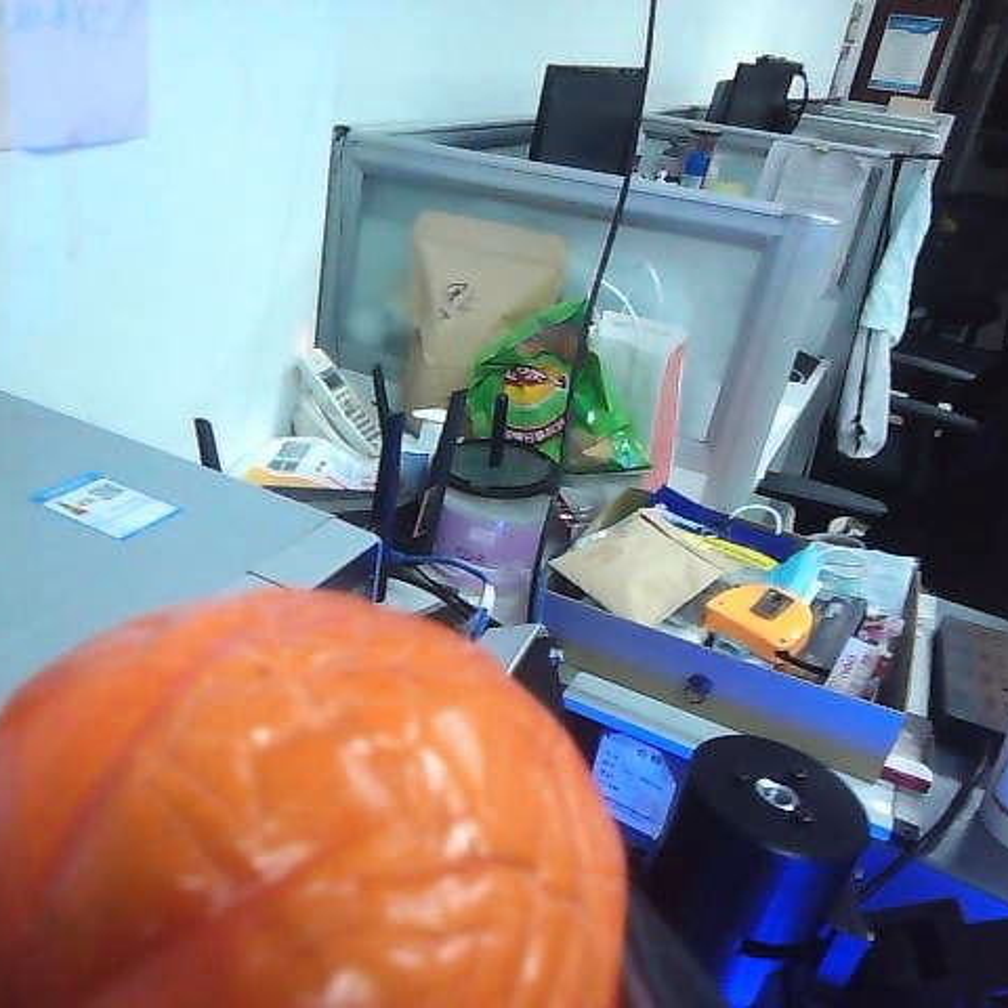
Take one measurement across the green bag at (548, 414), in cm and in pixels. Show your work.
Real size ≈ 16.9 cm
Edges: (514, 331), (572, 470)
Size in the image = √((572 − 514)² + (470 − 331)²) = 151 px
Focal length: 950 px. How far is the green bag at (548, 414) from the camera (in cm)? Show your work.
Depth = focal length × real size / size in the image = 950 × 16.9 / 151 = 106.3 cm
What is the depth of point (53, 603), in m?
0.404
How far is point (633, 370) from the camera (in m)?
1.025
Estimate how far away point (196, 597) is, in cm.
42.1
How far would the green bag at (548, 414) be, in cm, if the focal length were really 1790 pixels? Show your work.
Depth = focal length × real size / size in the image = 1790 × 16.9 / 151 = 200.3 cm
